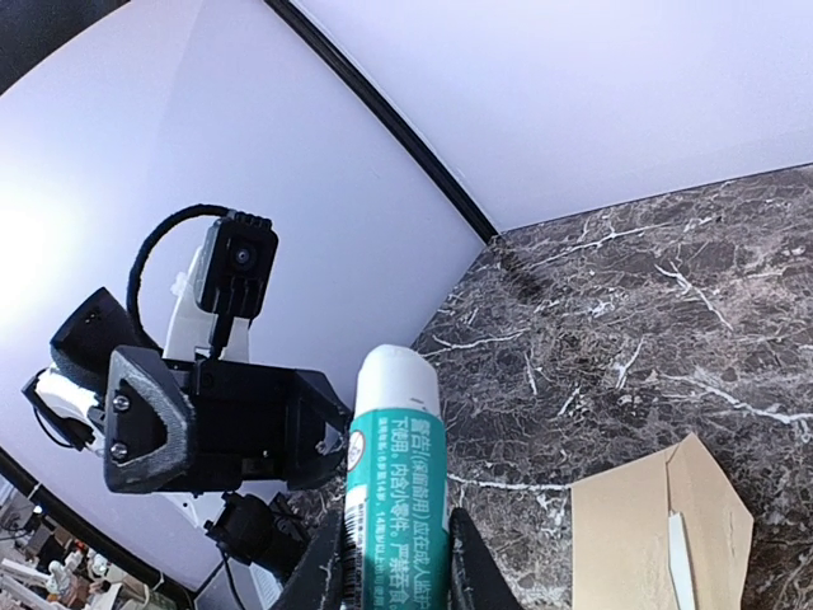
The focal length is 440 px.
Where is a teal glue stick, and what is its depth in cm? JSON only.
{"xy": [396, 514], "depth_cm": 7.9}
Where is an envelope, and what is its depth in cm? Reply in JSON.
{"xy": [625, 505], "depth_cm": 30.6}
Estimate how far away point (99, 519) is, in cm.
59.0
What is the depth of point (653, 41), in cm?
43.8
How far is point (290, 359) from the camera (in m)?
0.783
